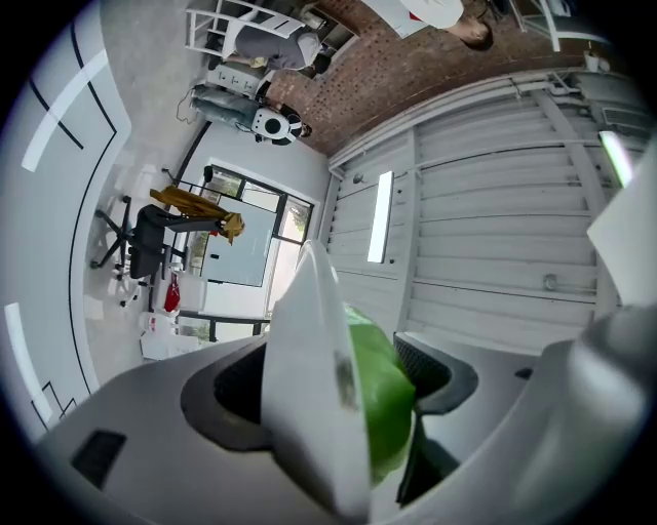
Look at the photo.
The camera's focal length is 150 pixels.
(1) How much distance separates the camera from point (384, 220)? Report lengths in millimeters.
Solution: 1654
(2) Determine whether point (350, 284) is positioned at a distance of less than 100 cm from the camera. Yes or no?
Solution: no
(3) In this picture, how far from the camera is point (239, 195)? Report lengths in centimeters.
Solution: 239.7
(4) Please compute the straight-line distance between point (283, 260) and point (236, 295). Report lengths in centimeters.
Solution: 111.3
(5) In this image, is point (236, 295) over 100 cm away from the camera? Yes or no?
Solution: yes
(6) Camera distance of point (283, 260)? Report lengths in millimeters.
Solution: 3028
